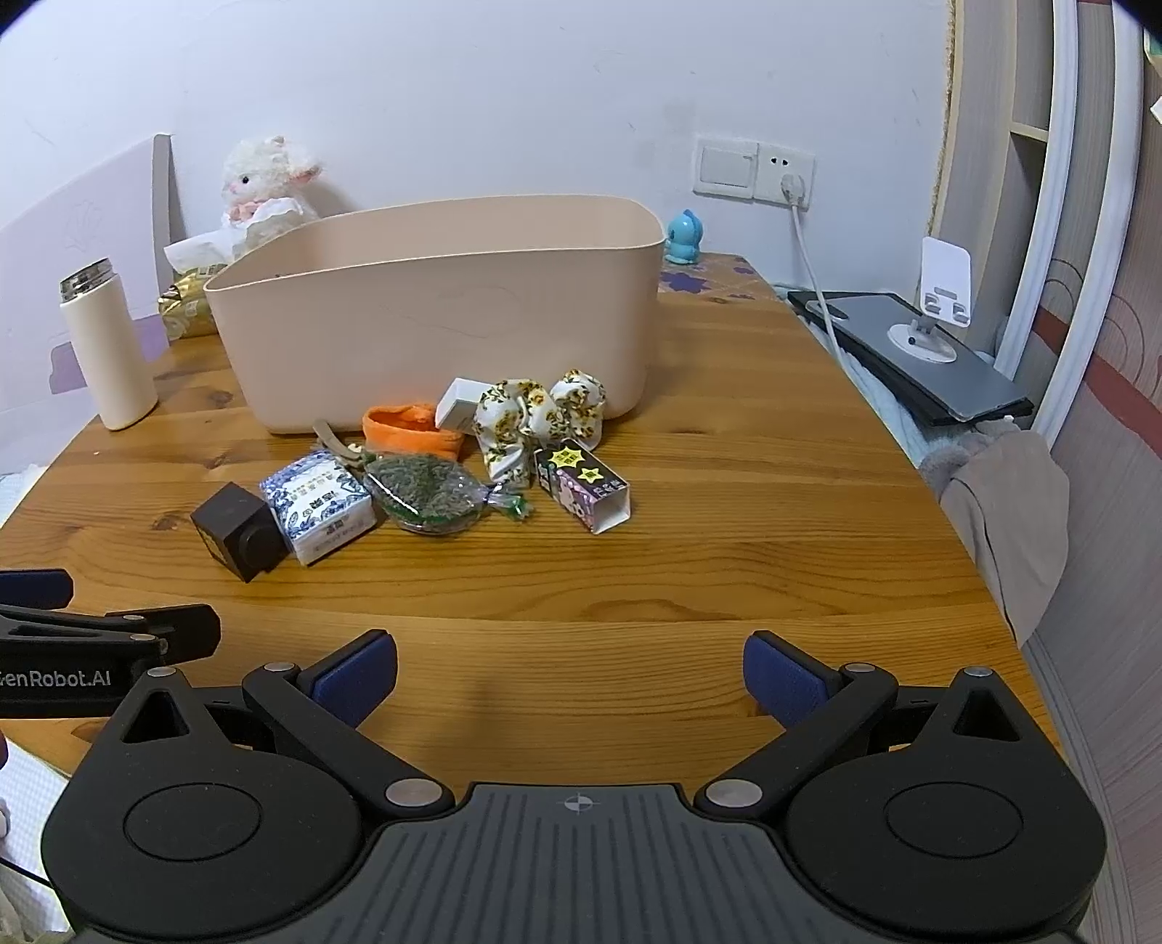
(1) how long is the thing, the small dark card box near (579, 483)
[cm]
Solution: 5.8 centimetres.
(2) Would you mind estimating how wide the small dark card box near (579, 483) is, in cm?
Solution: 3.0 centimetres.
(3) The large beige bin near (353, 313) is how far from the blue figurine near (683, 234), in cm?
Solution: 48.2 centimetres.
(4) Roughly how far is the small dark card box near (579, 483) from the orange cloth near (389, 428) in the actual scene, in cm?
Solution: 11.6 centimetres.
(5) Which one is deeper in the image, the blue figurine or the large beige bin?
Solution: The blue figurine.
